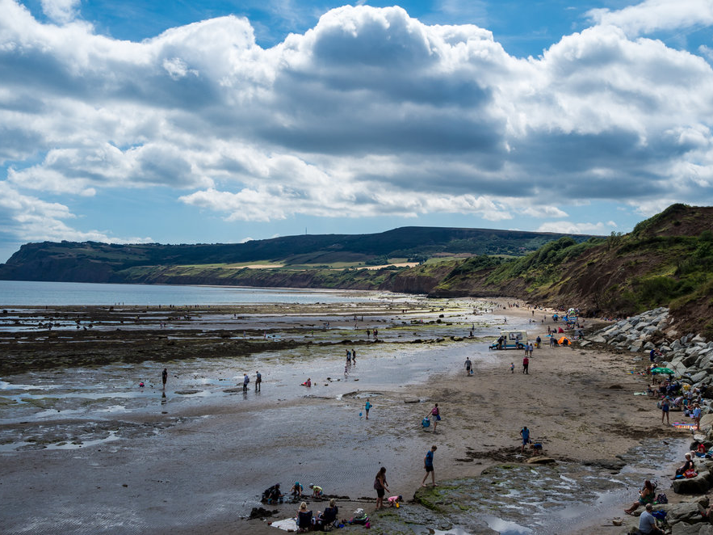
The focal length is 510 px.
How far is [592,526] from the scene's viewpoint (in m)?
14.9

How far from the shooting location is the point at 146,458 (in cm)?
2106

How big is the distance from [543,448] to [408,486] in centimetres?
756

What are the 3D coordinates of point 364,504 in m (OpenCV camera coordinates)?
(0.27, 7.81, 16.65)

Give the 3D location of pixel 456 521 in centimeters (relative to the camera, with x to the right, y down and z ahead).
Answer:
(303, 770, 1529)

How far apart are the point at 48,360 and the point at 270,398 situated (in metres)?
25.3

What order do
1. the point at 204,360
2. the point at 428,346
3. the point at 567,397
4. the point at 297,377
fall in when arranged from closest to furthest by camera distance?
the point at 567,397 → the point at 297,377 → the point at 204,360 → the point at 428,346

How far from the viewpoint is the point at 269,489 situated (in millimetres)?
17263

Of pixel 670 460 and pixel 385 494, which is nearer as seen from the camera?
pixel 385 494

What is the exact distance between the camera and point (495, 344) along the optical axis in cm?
5874

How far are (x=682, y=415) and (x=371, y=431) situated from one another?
17.0 meters

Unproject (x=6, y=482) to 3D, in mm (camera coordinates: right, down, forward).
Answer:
(-12543, 7700, 18286)

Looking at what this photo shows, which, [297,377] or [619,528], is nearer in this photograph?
[619,528]

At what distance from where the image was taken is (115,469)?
1986 centimetres

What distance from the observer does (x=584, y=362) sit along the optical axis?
46.2 meters

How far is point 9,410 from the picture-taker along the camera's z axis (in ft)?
92.5

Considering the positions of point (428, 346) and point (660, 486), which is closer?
point (660, 486)

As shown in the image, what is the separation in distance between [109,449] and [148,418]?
17.3 feet

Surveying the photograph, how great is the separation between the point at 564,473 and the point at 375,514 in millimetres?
8329

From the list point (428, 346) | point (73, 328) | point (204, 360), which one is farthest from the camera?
point (73, 328)

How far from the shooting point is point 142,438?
23.8 metres

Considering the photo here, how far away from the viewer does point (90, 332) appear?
224ft

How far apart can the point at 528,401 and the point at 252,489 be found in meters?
20.1
